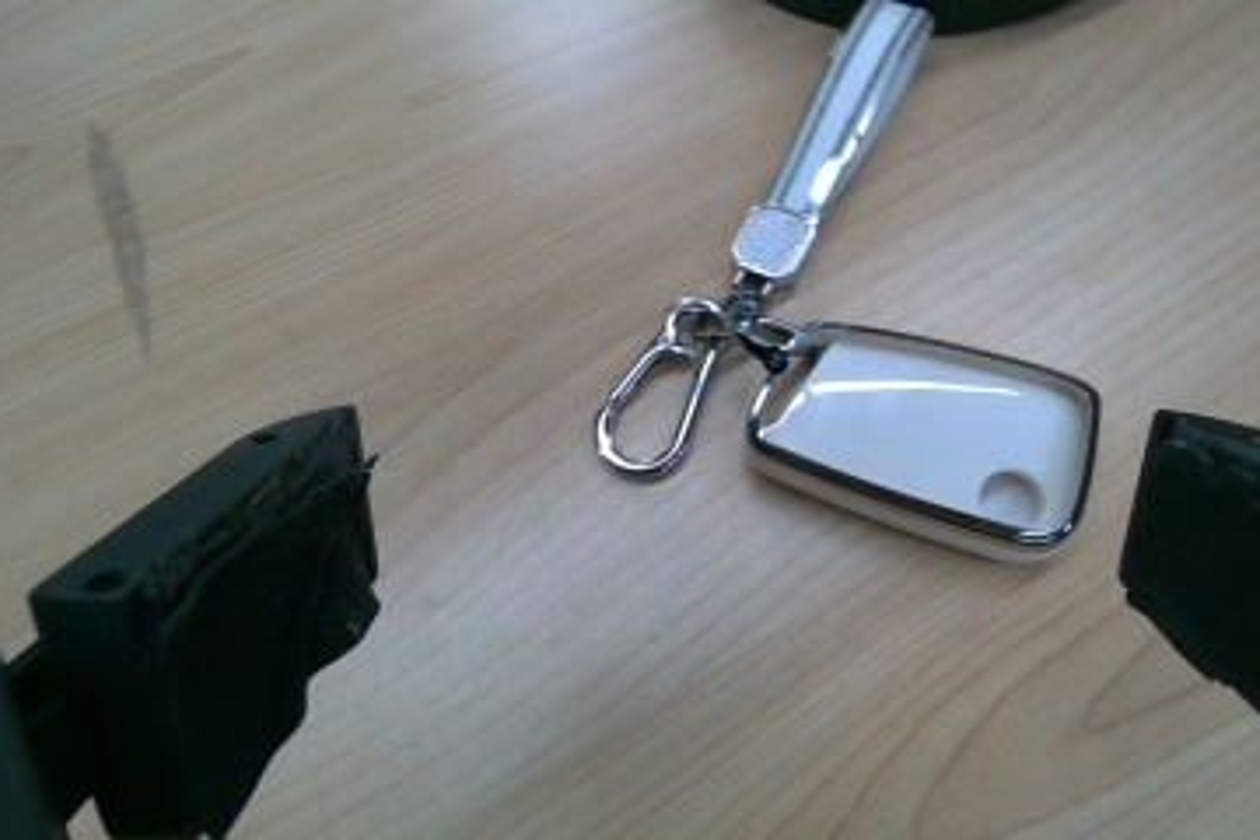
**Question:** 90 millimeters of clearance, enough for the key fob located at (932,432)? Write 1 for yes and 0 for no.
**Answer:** 1

